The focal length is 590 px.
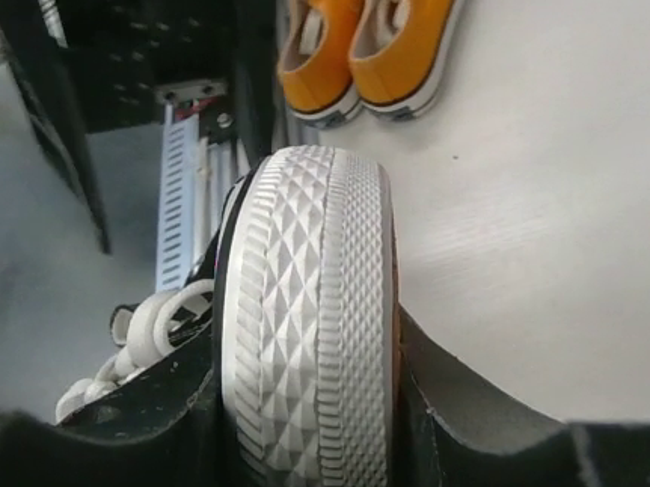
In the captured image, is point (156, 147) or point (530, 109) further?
point (156, 147)

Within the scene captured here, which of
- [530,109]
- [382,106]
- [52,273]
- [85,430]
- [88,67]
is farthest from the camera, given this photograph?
[52,273]

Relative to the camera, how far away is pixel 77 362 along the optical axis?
51.7 centimetres

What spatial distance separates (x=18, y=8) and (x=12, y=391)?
424 millimetres

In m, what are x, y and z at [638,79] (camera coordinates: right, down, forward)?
(0.212, -0.111, 0.391)

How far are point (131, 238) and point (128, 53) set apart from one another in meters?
0.314

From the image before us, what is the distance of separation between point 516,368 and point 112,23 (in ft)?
0.927

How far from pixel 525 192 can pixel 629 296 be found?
0.316 ft

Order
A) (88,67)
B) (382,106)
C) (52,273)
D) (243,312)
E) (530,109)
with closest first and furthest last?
(243,312)
(88,67)
(530,109)
(382,106)
(52,273)

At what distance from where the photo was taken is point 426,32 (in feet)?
1.464

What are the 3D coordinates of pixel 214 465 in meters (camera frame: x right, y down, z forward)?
(-0.012, 0.025, 0.067)

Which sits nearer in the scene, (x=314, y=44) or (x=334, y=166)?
(x=334, y=166)

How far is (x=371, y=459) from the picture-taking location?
0.294 feet

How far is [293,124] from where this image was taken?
53.2cm

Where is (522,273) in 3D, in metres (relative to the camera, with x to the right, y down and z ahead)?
(0.124, 0.019, 0.370)

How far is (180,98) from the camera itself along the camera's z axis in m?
0.303

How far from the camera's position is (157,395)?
83 millimetres

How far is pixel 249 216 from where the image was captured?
0.101 metres

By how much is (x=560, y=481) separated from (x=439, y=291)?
0.363 meters

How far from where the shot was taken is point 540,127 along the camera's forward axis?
16.15 inches

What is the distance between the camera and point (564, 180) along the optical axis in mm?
384

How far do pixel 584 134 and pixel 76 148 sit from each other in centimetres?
31.7
